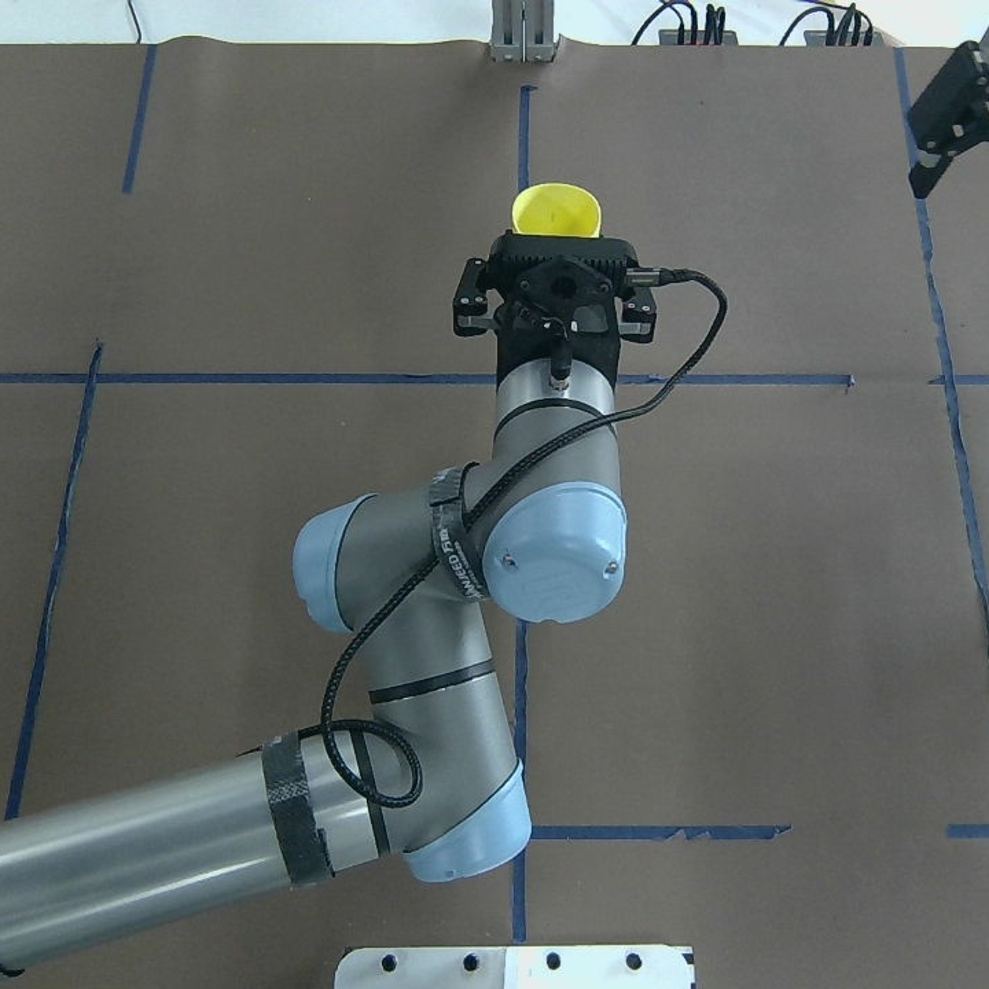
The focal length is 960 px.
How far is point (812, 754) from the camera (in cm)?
78.2
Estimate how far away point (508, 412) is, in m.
0.567
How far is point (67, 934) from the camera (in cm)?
48.1
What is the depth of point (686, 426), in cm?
88.5
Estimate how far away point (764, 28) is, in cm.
118.5
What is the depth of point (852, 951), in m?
0.731
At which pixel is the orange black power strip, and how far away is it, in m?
(672, 25), 1.141 m
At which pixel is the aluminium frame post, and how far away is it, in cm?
(521, 30), 99.1 cm
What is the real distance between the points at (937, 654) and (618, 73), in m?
0.673
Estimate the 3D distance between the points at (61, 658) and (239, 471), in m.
0.212
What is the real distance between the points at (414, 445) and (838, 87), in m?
0.601
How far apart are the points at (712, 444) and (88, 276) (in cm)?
62.1
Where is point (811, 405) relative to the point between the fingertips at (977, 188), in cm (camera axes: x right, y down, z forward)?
-4.5, 12.4, 24.4
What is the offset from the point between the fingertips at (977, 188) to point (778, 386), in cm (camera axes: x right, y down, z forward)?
-7.4, 10.6, 24.9
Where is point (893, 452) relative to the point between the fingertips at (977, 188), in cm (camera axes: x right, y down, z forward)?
2.6, 16.8, 22.7
